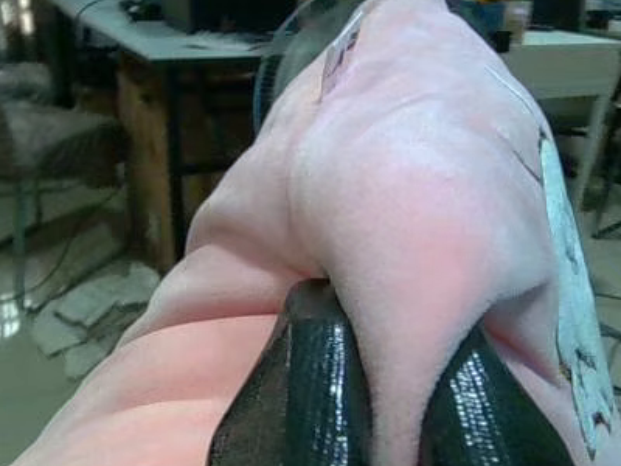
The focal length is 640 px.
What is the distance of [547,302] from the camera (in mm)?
94

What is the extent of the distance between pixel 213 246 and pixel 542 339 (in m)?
0.07

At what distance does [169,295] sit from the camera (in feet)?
0.44

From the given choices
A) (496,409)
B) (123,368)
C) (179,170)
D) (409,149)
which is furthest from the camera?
(179,170)

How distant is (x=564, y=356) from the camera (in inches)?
4.30

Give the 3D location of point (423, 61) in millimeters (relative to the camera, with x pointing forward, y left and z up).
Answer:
(144, -26, 39)

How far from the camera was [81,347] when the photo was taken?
1.31 meters

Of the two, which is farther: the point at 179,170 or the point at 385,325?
the point at 179,170

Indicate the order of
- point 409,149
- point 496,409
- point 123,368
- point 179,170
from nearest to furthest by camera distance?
point 496,409
point 409,149
point 123,368
point 179,170

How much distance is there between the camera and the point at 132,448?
3.31 inches

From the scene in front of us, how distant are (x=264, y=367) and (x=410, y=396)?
0.051 ft

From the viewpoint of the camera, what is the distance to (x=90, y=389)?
117mm

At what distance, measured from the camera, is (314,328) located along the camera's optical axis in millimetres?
68

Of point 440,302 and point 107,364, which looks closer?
point 440,302

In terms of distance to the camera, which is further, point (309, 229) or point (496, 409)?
point (309, 229)

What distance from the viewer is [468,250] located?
72 mm

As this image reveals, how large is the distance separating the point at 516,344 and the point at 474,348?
0.071 feet

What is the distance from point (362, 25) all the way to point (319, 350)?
0.480ft

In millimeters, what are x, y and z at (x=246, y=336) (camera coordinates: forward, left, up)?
(106, 11, -17)

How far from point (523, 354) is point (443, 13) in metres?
0.12

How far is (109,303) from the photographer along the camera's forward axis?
1316mm

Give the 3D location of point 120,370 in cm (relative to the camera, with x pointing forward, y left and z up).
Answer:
(11.4, 3.4, -2.5)

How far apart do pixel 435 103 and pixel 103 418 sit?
77 millimetres
